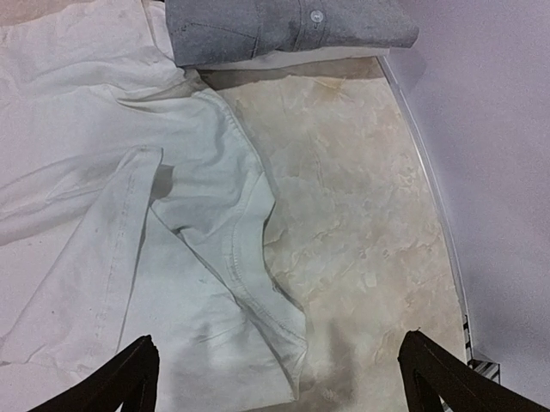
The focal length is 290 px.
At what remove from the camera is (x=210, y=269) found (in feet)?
0.729

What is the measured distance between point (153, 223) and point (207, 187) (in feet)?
0.174

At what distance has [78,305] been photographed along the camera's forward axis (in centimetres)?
18.3

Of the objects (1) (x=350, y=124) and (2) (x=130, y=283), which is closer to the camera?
(2) (x=130, y=283)

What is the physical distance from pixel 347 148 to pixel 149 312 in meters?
0.237

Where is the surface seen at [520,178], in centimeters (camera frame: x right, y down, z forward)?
(26.7, -2.9, 24.3)

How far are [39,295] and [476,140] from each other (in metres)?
0.469

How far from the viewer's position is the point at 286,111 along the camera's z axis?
0.278 m

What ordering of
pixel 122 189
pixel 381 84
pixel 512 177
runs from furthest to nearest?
1. pixel 381 84
2. pixel 512 177
3. pixel 122 189

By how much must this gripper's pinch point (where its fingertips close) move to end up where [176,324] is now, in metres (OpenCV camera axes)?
(-0.078, 0.040, 0.112)

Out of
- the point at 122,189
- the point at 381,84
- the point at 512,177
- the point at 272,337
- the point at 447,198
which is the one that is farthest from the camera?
the point at 447,198

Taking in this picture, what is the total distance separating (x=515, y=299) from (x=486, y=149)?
188mm

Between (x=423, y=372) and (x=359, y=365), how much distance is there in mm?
196

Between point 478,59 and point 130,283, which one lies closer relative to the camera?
point 130,283

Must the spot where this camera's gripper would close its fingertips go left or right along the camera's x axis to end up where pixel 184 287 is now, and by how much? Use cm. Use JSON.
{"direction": "left", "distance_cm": 7.3}

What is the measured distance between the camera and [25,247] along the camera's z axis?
181mm

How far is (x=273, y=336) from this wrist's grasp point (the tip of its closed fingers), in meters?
0.142

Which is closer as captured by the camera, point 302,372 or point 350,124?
point 302,372

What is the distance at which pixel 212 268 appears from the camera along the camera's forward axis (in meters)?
0.223

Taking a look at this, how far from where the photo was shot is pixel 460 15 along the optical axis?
252 millimetres

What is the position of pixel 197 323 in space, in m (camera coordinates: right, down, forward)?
(-0.062, 0.092, 0.210)

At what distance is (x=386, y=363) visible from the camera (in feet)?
0.820

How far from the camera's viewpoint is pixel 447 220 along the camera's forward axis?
1.155 ft

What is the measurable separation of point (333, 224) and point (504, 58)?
0.872 ft

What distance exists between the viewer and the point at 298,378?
224 millimetres

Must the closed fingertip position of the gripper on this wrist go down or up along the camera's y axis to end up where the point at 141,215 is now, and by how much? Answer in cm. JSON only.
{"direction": "up", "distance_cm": 4.5}

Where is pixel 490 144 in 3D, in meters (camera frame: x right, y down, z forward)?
(0.249, -0.070, 0.274)
